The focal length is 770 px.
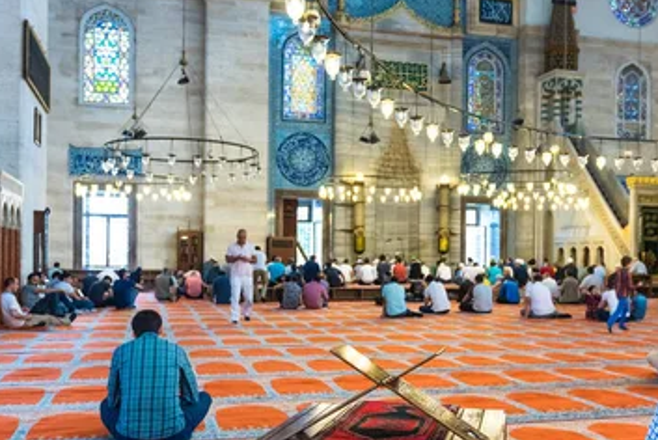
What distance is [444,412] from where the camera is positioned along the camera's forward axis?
8.32 ft

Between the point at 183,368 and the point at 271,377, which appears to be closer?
the point at 183,368

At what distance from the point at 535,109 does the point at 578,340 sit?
1014 cm

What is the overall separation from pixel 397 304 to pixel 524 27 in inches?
376

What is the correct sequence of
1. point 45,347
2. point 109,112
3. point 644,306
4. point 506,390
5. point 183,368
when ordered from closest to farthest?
point 183,368, point 506,390, point 45,347, point 644,306, point 109,112

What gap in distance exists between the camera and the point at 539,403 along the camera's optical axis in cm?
388

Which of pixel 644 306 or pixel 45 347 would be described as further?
pixel 644 306

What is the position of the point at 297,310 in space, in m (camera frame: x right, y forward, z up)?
(-0.41, 10.13, -1.20)

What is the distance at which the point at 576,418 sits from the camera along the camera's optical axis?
3.52 m

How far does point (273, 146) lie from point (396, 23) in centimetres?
367

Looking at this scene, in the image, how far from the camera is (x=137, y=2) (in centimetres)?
1498

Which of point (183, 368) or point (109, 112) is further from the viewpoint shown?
point (109, 112)

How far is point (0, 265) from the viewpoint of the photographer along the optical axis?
776 cm

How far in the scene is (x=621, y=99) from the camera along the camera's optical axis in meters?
17.0

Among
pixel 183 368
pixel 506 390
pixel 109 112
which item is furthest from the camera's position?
pixel 109 112

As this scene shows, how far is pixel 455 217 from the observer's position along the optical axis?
16.0 m

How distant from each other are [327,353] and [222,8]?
34.1ft

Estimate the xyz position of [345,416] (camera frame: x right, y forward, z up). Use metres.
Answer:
(0.06, 2.86, -0.74)

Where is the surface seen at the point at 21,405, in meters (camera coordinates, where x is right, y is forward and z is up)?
(-1.51, 3.90, -0.92)

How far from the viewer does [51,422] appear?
3532mm

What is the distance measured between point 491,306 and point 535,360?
4343mm

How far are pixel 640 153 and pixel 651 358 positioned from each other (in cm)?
1331

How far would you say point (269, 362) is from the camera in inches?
209
